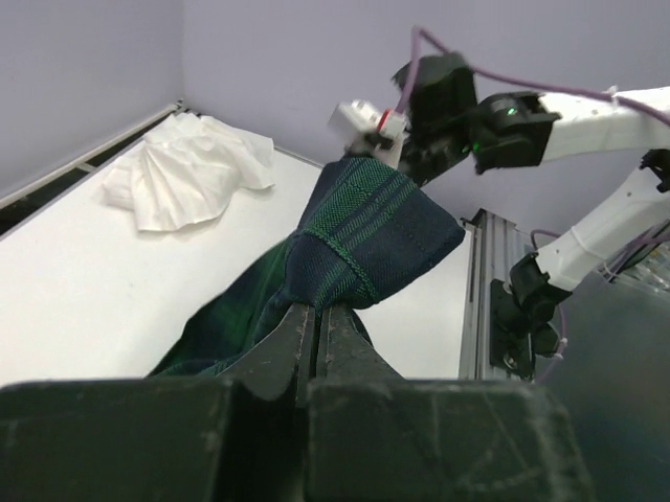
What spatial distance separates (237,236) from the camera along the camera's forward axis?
28.11 inches

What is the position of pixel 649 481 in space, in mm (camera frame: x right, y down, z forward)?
(460, 332, 600)

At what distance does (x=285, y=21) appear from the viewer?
2.595 feet

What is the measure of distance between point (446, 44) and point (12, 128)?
2.346 ft

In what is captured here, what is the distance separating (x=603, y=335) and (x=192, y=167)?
2.741 feet

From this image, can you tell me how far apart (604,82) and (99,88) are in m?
0.88

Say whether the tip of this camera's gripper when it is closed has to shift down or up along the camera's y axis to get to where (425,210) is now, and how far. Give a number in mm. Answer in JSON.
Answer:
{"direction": "up", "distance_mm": 33}

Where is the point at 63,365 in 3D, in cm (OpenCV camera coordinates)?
(-33.2, 13.1, 48.9)

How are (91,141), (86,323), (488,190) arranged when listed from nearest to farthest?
(86,323) < (91,141) < (488,190)

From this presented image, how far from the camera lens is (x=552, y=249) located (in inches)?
24.49

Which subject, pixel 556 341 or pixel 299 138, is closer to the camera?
pixel 556 341

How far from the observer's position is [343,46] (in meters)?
0.80

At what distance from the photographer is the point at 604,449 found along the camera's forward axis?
2.024 feet

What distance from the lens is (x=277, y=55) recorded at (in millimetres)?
840

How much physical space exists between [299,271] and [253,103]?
34.66 inches

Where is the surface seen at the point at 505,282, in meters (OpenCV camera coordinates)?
(0.329, 0.051, 0.803)

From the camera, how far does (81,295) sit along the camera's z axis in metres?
0.56

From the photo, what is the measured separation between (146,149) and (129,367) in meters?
0.38

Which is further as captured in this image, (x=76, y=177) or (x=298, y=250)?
(x=76, y=177)

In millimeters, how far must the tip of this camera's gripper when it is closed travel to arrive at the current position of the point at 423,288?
621

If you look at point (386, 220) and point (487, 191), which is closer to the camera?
point (386, 220)

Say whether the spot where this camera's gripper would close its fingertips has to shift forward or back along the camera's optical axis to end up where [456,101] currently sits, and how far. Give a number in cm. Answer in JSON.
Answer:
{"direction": "forward", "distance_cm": 26.4}

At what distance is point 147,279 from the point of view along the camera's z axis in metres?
0.61

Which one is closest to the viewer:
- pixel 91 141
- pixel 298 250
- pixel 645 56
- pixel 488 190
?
pixel 298 250

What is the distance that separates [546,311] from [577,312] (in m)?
0.23

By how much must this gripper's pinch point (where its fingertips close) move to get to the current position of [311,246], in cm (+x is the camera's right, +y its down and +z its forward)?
(-0.3, -2.0, -0.6)

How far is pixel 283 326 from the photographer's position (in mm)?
108
